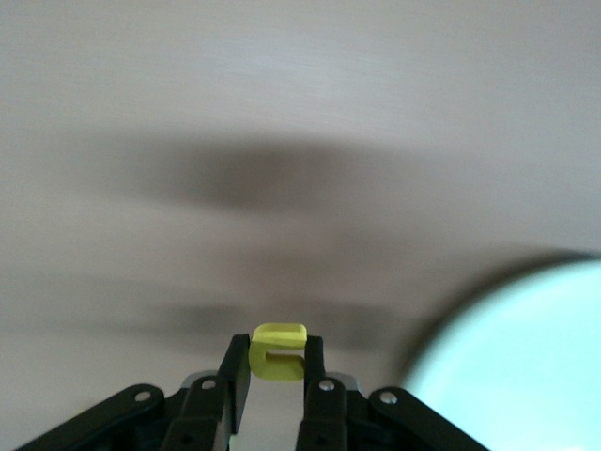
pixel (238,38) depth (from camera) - 15.8 centimetres
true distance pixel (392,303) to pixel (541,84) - 12.6 centimetres
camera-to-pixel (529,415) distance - 21.1 centimetres
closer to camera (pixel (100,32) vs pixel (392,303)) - pixel (100,32)
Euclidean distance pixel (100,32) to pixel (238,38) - 6.0 centimetres
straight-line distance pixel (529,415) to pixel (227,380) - 19.1 centimetres
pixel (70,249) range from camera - 18.2 centimetres
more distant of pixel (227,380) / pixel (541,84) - pixel (541,84)
